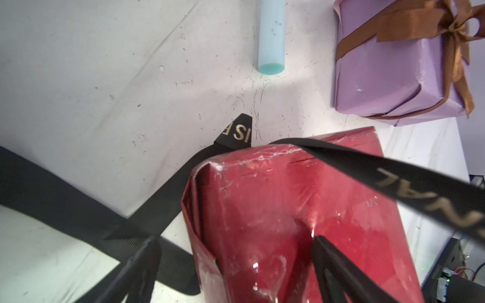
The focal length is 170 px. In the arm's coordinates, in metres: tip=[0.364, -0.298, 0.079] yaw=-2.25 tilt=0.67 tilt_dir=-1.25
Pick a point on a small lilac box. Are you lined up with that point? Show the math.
Small lilac box: at (393, 73)
Going straight down, the gripper lands at: (238, 245)
Error right in the image ≈ 0.158 m
Error up in the image ≈ 0.121 m
Image right, in the arm's axes = (cos(yaw), sin(yaw)) = (cos(-2.25), sin(-2.25)) = (-0.628, -0.778)
Image up, in the arm's axes = (-sin(yaw), cos(yaw)) = (0.778, -0.628)
Move = error right · image right + error up · image up = 0.158 · (-0.628, -0.778) + 0.121 · (0.778, -0.628) = (-0.005, -0.199) m
Goal = tip + move = (0.364, -0.298) + (-0.005, -0.199) = (0.359, -0.497) m
Length of the move = √((-0.005)² + (-0.199)²) = 0.199 m
Lined up (within 0.02 m)? 0.199 ≥ 0.02, so no
